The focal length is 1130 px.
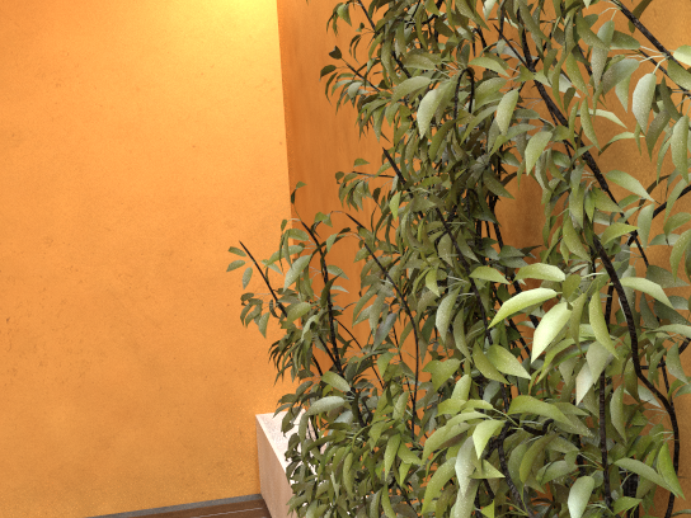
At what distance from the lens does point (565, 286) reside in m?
1.16

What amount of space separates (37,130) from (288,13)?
132cm

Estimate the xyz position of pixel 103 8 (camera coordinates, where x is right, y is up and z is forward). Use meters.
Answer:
(-1.16, 1.20, 5.35)

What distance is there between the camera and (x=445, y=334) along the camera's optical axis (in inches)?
58.0

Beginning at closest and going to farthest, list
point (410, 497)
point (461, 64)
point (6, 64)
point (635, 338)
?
1. point (635, 338)
2. point (461, 64)
3. point (410, 497)
4. point (6, 64)

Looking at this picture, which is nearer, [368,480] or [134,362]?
[368,480]

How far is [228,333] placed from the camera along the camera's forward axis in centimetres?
565

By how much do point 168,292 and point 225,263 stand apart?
311mm

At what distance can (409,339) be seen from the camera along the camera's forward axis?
351 centimetres

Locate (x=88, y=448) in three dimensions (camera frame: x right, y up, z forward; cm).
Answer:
(-125, -92, 557)

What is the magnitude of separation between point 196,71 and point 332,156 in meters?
1.31

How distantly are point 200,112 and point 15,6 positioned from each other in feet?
3.24

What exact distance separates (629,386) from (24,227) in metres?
4.27

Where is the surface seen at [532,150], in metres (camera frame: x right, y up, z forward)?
(0.26, 0.15, 1.53)

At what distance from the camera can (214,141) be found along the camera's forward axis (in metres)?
5.52

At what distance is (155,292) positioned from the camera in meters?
5.55

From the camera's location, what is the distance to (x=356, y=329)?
4.31 meters

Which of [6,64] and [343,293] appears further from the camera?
[6,64]

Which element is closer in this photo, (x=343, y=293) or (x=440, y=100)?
(x=440, y=100)

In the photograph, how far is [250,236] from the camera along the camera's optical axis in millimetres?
5612

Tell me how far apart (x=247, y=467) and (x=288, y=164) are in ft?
5.04

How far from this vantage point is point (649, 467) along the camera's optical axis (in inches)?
53.6

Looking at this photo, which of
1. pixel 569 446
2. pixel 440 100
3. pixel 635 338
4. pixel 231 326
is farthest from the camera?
pixel 231 326
